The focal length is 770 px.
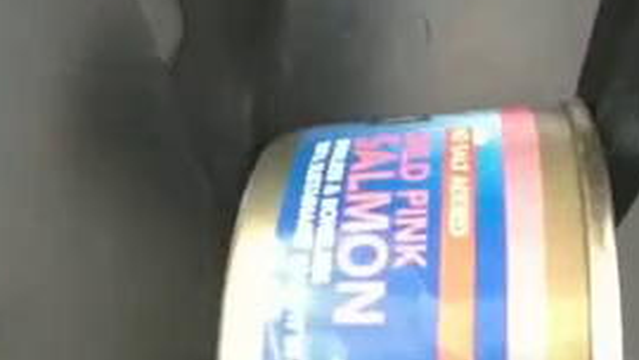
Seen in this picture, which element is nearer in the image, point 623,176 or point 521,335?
point 521,335

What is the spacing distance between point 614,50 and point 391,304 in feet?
0.148

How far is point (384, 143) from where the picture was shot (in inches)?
4.07

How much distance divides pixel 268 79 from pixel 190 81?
0.018 meters

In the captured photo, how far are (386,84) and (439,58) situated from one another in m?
0.016

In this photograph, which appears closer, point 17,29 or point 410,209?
point 410,209

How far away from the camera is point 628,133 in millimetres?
105

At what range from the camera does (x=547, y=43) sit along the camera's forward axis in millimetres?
215

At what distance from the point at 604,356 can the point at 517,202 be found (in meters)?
0.020

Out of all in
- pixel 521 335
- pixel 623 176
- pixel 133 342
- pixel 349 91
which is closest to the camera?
pixel 521 335

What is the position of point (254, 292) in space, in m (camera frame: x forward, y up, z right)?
(0.091, -0.014, -0.008)

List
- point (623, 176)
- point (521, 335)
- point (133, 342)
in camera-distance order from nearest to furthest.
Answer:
point (521, 335)
point (623, 176)
point (133, 342)

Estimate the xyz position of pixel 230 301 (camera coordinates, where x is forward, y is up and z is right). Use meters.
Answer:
(0.092, -0.015, -0.011)

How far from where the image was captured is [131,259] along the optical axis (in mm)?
185

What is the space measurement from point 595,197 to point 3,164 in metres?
0.147

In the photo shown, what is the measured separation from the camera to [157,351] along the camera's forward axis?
18.0 centimetres

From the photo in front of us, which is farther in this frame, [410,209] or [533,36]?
[533,36]

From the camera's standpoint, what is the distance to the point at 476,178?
9.3 centimetres

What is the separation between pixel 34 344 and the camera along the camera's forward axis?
0.580 ft

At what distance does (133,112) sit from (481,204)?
12.5cm

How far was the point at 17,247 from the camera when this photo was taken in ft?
0.599

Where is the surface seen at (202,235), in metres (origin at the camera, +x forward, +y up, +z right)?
(0.188, -0.014, -0.029)

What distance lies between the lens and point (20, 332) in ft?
0.581
